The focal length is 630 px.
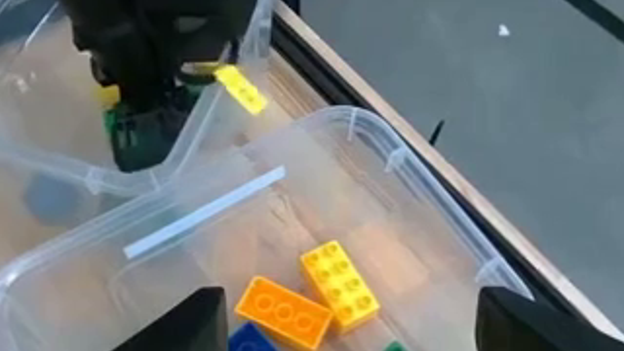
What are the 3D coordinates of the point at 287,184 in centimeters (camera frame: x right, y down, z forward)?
(-2.1, 0.8, 54.4)

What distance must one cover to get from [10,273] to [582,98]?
1.679 m

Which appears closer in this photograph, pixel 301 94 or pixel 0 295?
pixel 0 295

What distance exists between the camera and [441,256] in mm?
509

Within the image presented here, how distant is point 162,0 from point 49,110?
0.871 ft

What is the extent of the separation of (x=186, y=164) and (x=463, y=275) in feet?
0.768

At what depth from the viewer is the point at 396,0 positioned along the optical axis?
6.292ft

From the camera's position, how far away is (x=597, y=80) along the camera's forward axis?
5.818 feet

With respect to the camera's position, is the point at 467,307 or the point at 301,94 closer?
the point at 467,307

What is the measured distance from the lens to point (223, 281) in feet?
1.614

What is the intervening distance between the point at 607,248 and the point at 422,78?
2.110ft

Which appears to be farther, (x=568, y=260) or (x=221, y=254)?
(x=568, y=260)

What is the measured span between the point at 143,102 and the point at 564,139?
56.21 inches

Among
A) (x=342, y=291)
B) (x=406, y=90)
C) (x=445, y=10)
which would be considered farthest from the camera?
(x=445, y=10)

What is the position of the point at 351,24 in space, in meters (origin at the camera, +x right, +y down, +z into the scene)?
(0.114, -0.434, 1.855)

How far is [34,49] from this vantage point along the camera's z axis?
622 mm

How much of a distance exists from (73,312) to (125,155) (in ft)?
0.447

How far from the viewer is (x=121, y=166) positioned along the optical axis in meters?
0.437

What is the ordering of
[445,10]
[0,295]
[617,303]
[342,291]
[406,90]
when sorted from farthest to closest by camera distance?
[445,10]
[406,90]
[617,303]
[342,291]
[0,295]

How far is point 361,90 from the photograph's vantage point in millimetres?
590

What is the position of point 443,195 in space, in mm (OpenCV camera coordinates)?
(76, 12, 371)

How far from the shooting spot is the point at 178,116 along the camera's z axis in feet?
1.468

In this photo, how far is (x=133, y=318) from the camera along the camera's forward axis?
47.3 cm
